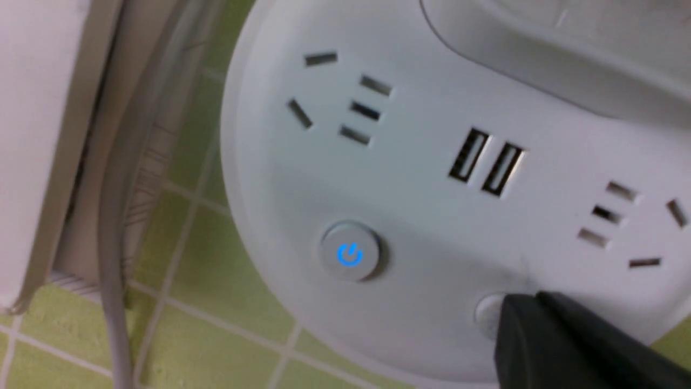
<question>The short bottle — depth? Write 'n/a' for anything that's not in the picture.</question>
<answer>n/a</answer>
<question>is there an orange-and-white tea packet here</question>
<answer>No</answer>
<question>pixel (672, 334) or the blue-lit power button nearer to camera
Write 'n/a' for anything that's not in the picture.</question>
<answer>The blue-lit power button</answer>
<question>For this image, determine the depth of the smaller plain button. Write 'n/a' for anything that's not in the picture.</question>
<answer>Approx. 0.126 metres</answer>
